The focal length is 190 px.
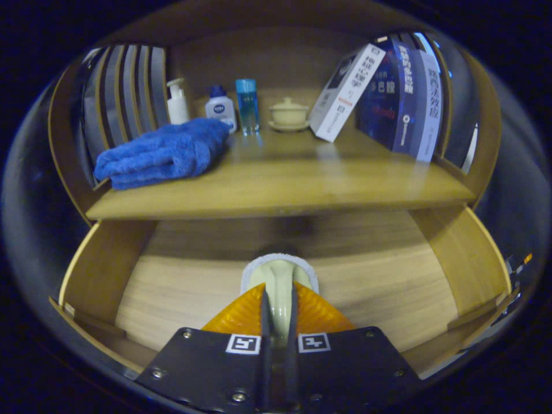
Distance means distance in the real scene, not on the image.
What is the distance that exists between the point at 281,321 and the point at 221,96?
438 millimetres

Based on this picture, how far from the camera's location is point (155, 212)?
16.0 centimetres

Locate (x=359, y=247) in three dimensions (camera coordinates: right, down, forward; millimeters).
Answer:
(118, 65, 244)

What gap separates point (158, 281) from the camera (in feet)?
0.693

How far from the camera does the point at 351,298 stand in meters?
0.182

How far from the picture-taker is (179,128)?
0.756ft

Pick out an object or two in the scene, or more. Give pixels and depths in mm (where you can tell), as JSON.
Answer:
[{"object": "white pump bottle", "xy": [176, 103], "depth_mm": 304}, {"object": "clear blue bottle", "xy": [247, 105]}, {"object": "saucer", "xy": [288, 129], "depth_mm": 335}, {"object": "blue cap", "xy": [217, 91], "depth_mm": 314}, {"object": "folded blue towel", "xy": [162, 153], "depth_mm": 171}, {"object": "wooden countertop", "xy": [283, 184], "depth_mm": 180}]

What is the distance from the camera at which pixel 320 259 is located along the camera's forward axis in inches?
9.22

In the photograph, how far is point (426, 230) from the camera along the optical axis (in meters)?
0.239

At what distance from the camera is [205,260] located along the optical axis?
244mm

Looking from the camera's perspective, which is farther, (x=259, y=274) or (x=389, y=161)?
(x=389, y=161)

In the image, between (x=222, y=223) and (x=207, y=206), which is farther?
(x=222, y=223)

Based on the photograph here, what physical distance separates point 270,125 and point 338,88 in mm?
165

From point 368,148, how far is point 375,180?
128 millimetres

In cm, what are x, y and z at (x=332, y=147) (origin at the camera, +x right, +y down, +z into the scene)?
(8.5, -10.6, 26.8)

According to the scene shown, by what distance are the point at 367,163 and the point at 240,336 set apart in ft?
0.789

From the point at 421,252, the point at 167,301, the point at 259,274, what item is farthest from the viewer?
the point at 421,252

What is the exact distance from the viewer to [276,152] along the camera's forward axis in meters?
0.257
